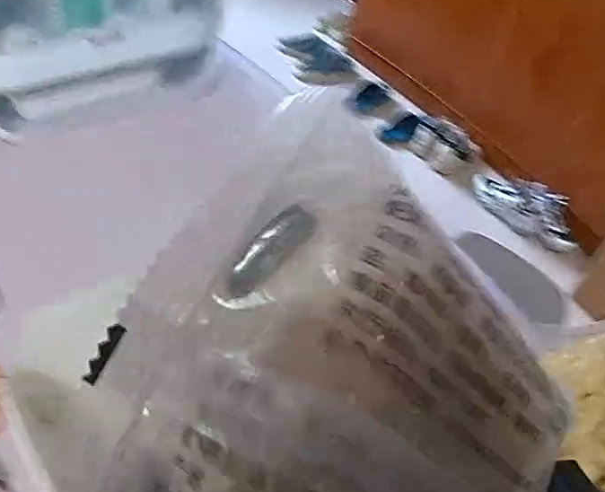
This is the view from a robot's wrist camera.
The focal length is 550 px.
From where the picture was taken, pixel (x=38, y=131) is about 19.0 inches away.
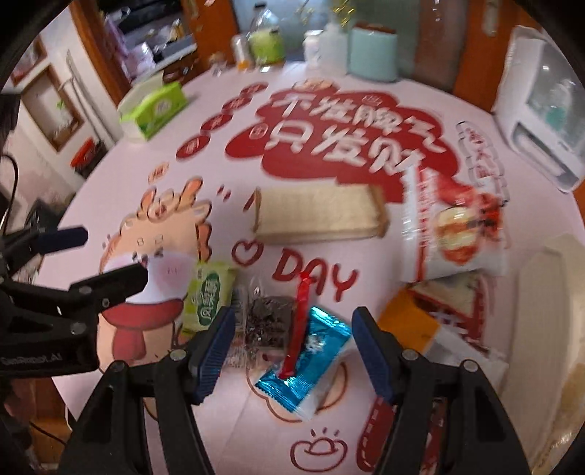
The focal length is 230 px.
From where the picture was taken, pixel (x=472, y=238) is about 4.8 inches away.
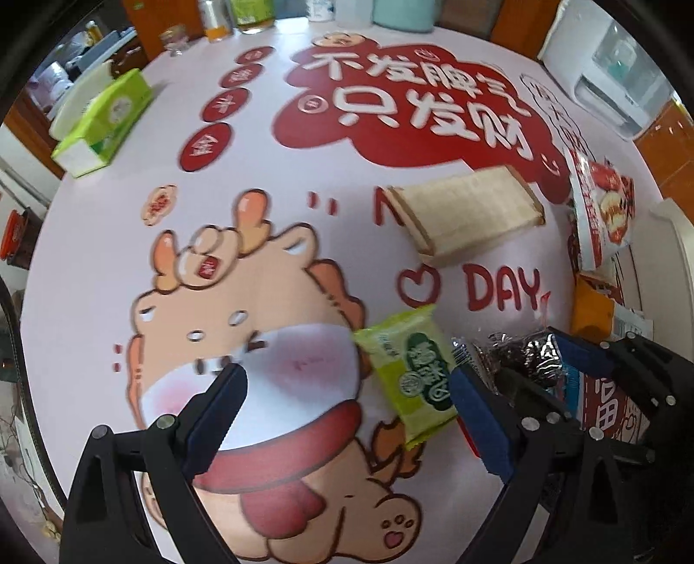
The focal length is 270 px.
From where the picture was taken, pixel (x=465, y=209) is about 6.0 inches away.
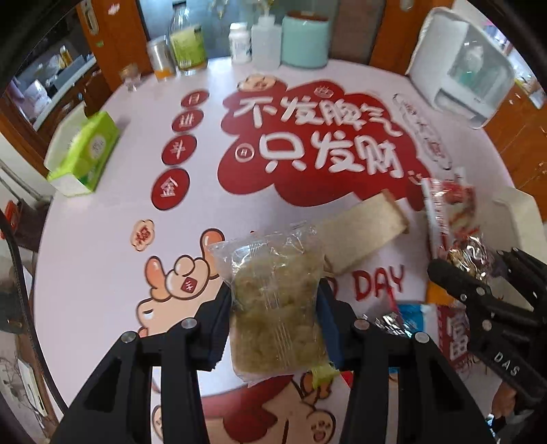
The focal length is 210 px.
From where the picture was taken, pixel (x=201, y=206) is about 8.7 inches away.
